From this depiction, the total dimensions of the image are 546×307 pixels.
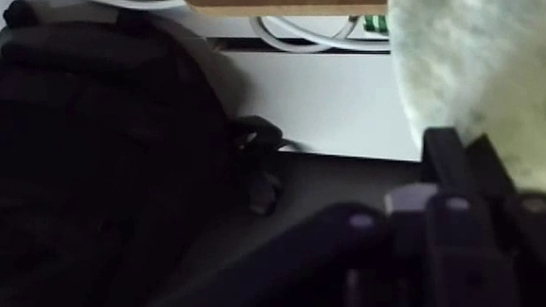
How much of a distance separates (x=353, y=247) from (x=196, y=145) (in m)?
0.667

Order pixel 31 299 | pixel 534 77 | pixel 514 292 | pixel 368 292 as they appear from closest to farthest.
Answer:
pixel 514 292
pixel 368 292
pixel 534 77
pixel 31 299

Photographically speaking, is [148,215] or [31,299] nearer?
[31,299]

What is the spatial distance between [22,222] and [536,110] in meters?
0.562

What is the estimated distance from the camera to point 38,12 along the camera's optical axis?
838 millimetres

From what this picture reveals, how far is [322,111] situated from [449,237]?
0.684 metres

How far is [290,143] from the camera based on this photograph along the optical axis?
2.810 feet

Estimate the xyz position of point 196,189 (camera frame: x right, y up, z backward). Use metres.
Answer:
(-0.081, -0.038, -0.762)

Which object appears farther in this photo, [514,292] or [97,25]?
[97,25]

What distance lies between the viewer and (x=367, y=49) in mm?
697

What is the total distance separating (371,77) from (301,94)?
9.5cm

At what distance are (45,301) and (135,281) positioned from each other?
0.095m

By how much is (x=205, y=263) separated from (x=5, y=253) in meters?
0.240

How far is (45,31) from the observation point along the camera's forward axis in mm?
791

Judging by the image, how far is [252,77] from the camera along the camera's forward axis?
0.794 m

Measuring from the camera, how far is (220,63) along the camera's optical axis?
795 millimetres

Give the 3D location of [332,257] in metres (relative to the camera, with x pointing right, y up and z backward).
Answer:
(0.010, -0.016, -0.111)

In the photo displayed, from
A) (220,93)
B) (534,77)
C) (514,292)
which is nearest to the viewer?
(514,292)

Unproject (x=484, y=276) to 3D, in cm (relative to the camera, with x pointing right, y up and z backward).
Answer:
(3.0, -1.8, -9.8)

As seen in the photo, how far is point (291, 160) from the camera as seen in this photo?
86.7 centimetres

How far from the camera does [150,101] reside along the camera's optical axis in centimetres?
75.6

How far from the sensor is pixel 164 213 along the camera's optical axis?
0.718 m

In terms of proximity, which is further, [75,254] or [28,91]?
[28,91]
